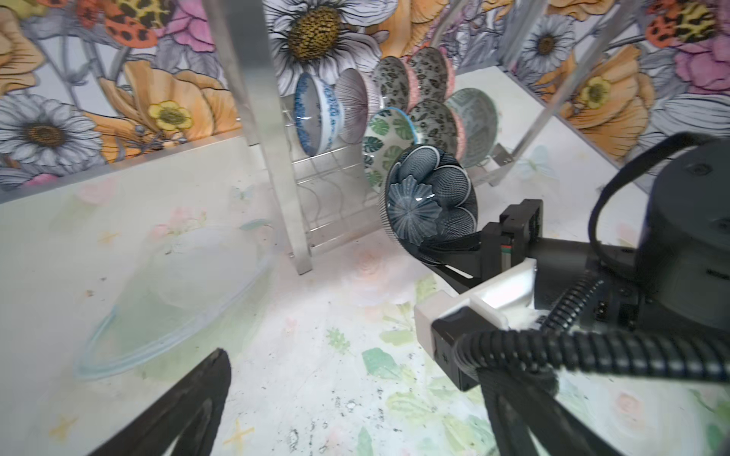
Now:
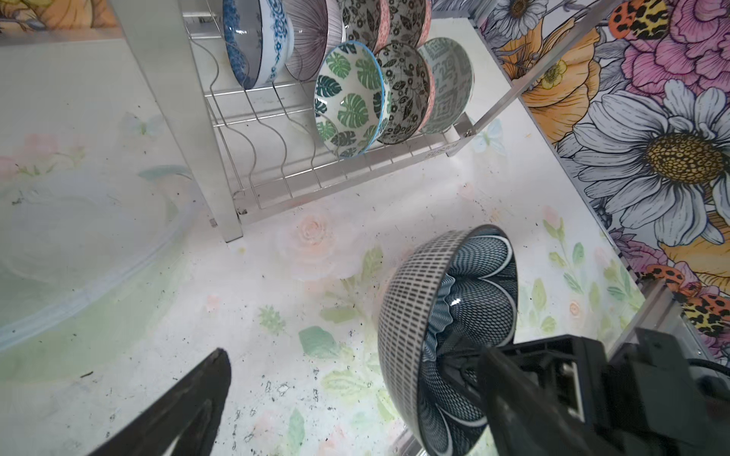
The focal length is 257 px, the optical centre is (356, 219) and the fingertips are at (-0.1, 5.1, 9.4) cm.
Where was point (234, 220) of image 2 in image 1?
[306, 253]
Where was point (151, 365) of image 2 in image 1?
[246, 375]
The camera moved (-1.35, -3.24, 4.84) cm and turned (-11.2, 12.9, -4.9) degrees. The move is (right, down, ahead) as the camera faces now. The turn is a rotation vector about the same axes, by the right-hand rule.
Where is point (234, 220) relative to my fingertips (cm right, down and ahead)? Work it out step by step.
Match in image 1: (306, 253)
Lens distortion: small, but non-square pixels can throw off triangulation
Estimated depth ≈ 26.5 cm
Right of the camera = (x − centre x) × depth ÷ focal length = (234 − 356) × 26.5 ÷ 257 = -12.6 cm
Down from the camera = (y − centre y) × depth ÷ focal length = (220 − 219) × 26.5 ÷ 257 = 0.1 cm
Offset = (right, down, depth) − fingertips = (-12.6, 0.1, 26.5) − (-0.1, 5.1, 9.4) = (-12.5, -5.0, 17.1) cm
Between the fingers? no
